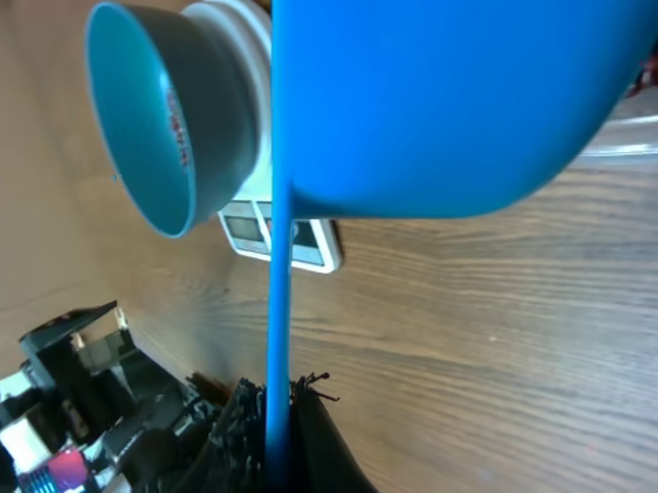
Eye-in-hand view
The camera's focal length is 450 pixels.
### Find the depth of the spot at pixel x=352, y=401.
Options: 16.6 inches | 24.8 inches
16.6 inches

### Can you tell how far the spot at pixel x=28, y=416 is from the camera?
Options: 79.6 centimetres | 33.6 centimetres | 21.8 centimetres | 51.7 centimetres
33.6 centimetres

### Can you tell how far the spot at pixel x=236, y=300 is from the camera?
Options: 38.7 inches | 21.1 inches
21.1 inches

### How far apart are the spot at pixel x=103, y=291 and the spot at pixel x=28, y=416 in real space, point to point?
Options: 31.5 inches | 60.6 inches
31.5 inches

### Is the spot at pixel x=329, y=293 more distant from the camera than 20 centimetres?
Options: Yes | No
Yes

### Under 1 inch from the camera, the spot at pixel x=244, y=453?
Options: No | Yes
No

